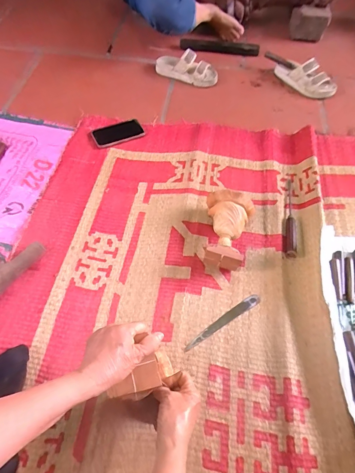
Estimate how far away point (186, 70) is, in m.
1.085
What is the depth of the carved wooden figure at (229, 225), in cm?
75.4
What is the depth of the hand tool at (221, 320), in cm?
68.6
